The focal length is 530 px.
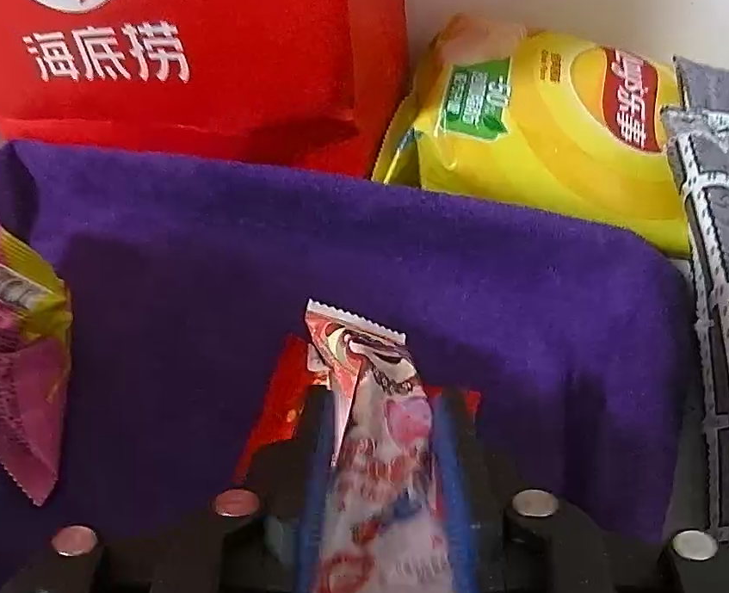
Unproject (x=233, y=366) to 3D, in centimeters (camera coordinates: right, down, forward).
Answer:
(-5.1, 2.7, 20.0)

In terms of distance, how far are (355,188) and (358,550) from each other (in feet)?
0.46

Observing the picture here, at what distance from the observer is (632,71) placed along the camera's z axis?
213mm

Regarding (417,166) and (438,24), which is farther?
(438,24)

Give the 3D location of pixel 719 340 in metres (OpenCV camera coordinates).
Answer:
(0.110, 0.015, 0.138)

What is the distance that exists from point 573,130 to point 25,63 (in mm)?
253

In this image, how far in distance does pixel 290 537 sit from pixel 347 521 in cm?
3.0

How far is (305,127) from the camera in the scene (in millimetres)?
197

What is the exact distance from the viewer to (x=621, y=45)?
240 mm

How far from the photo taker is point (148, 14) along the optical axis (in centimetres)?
16.2

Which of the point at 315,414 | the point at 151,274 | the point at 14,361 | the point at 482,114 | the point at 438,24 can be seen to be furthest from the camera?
the point at 438,24

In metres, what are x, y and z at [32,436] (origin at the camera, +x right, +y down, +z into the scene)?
(-0.127, 0.055, 0.169)

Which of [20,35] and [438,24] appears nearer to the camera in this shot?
[20,35]

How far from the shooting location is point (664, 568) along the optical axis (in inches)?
2.40

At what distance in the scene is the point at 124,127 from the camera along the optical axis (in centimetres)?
21.9

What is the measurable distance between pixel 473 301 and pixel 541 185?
5.4 centimetres

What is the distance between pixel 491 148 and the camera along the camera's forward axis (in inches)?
7.93

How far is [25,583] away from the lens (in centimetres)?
5.4

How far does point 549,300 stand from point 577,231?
0.03m

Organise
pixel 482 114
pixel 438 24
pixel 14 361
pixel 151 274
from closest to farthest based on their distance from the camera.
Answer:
1. pixel 14 361
2. pixel 482 114
3. pixel 151 274
4. pixel 438 24

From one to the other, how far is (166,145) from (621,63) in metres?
0.22

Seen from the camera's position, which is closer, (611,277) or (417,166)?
(611,277)

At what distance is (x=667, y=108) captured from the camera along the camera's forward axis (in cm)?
17.6
